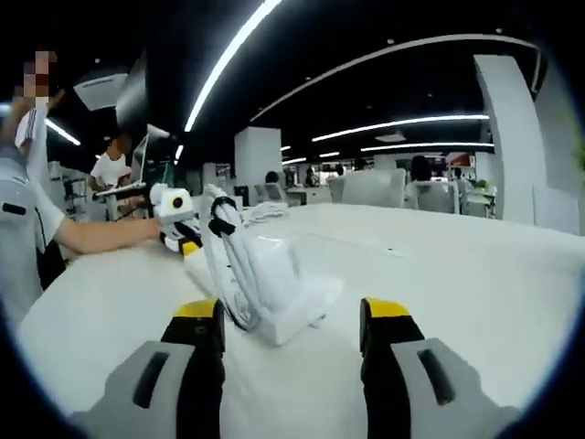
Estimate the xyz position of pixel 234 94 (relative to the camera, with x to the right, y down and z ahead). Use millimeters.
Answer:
(-1157, -2501, 3187)

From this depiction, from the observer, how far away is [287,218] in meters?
0.69

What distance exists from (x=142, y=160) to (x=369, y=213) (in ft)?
3.44

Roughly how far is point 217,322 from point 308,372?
74mm

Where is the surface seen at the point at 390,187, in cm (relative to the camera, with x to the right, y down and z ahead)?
(55.5, -18.3, 98.6)

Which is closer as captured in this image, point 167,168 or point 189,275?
point 189,275

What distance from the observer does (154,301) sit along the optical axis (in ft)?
0.57

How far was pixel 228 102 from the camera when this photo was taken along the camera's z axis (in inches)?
137.34

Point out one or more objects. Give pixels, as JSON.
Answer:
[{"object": "corded charger", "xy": [270, 283]}]

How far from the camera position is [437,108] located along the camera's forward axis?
9.248 ft

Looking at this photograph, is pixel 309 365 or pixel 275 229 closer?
pixel 309 365

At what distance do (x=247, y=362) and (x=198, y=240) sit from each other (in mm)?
265

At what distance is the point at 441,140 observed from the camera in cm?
394.0

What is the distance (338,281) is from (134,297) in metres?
0.27

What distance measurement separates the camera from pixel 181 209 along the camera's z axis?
1.177 feet

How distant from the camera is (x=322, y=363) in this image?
0.355ft

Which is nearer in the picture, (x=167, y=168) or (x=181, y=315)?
(x=181, y=315)

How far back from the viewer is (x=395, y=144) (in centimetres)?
503.3
